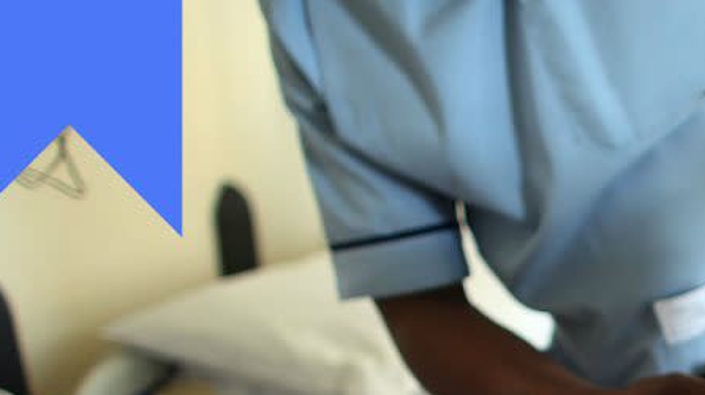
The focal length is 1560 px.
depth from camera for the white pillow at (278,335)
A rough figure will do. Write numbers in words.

One hundred eighty-five centimetres

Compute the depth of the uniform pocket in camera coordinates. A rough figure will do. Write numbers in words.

One hundred fourteen centimetres

